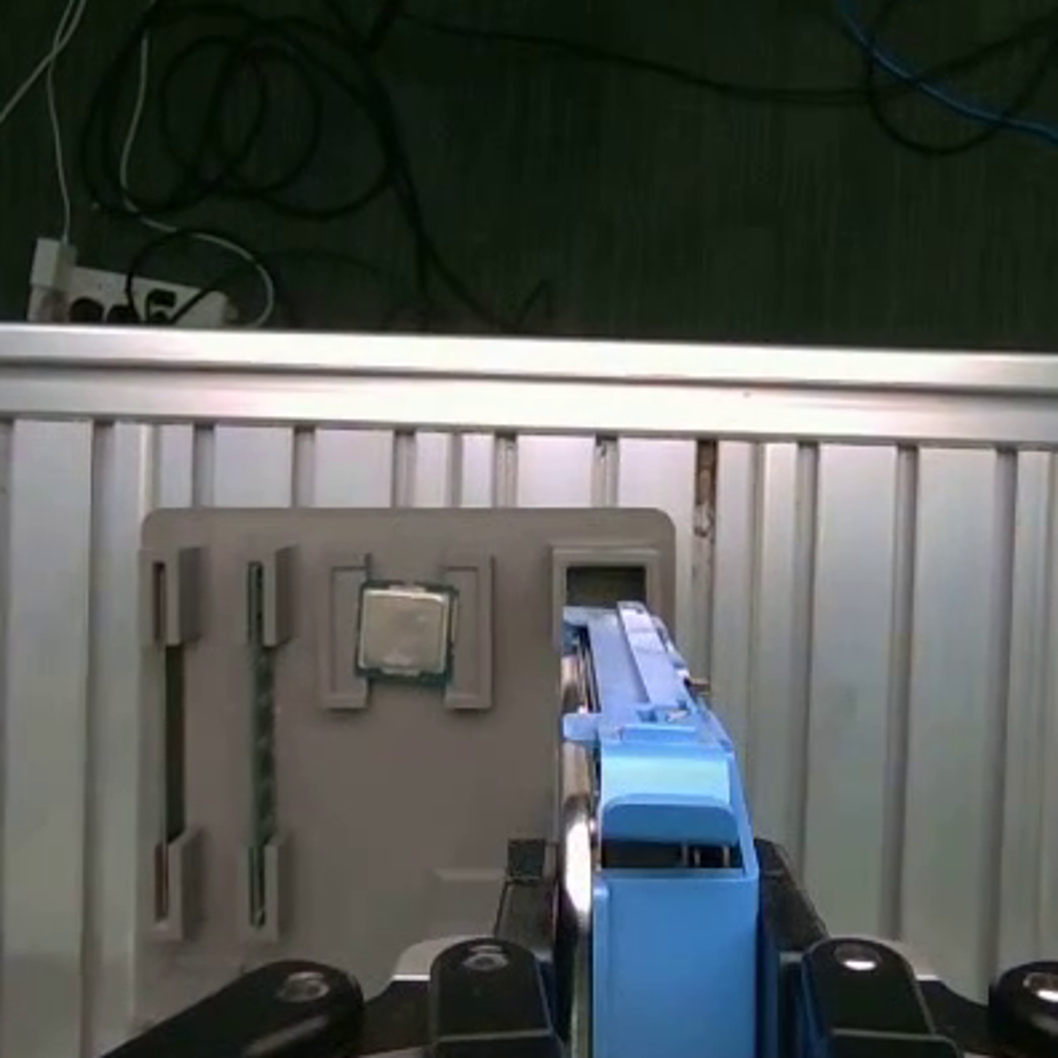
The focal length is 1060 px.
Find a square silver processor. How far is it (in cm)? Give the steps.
Location: (402, 621)
Endpoints: (358, 629), (451, 634)
Size in pixels = √((451 - 358)² + (634 - 629)²) = 93 px
Physical size ≈ 3.6 cm
Depth = focal length · physical size / size in pixels = 1060 · 3.6 / 93 = 41.0 cm
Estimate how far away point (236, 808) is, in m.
0.410
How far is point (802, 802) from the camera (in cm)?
42.2
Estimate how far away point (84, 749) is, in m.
0.418
